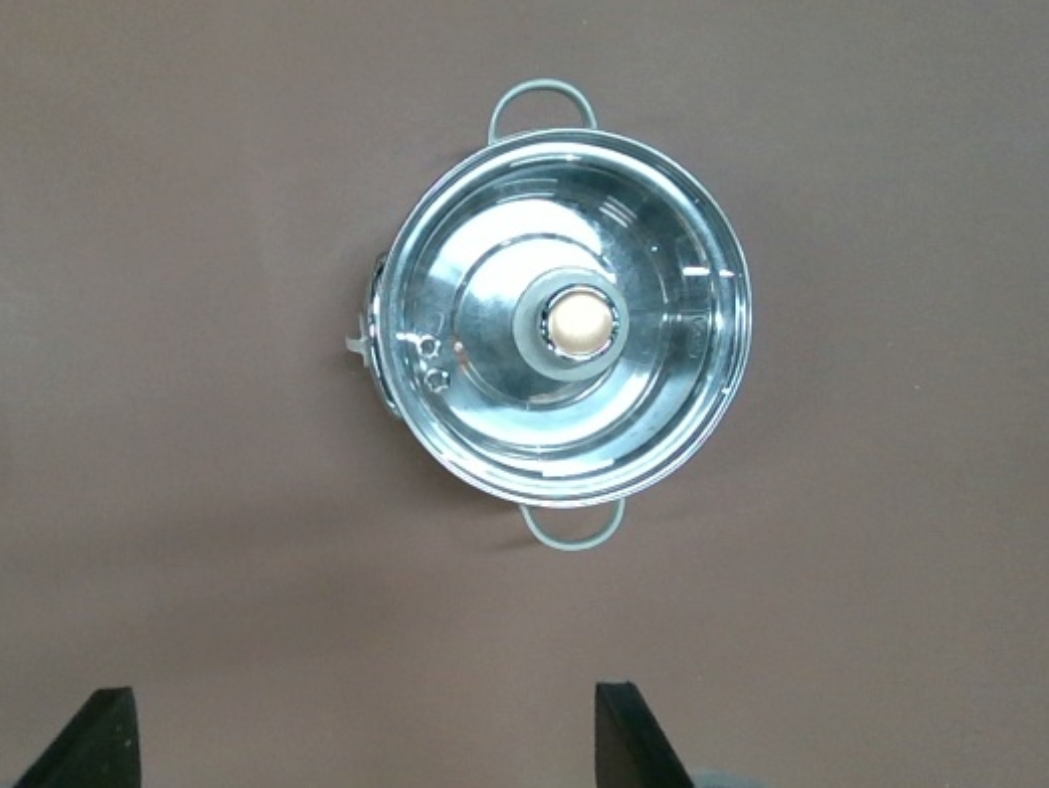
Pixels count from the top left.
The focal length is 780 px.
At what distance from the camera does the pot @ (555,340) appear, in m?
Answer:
0.456 meters
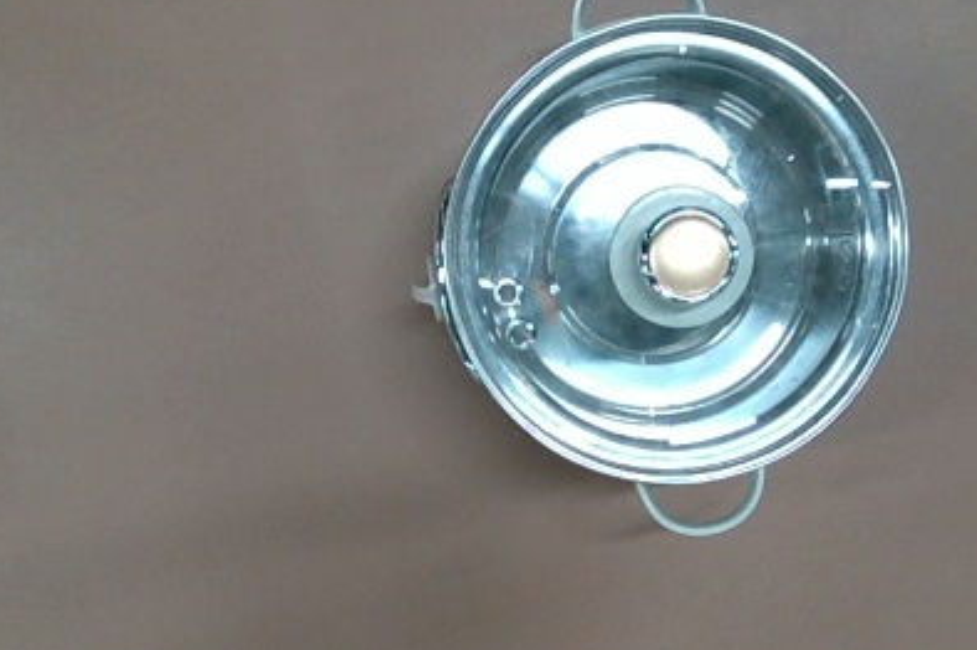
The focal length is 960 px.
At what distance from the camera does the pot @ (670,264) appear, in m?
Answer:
0.452 meters
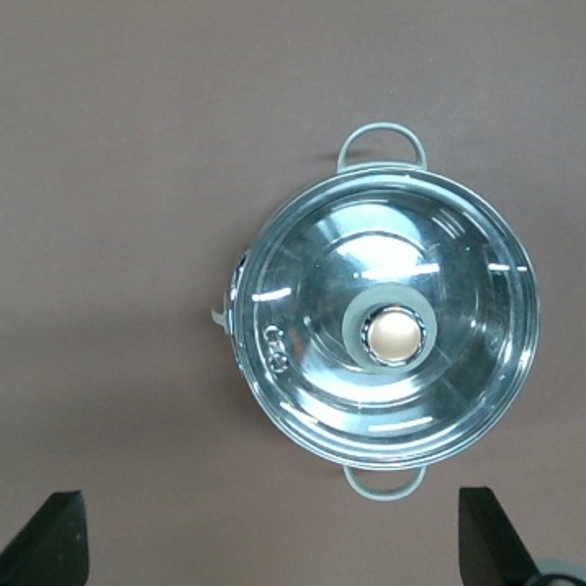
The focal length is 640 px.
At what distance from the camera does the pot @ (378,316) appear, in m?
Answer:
0.455 meters
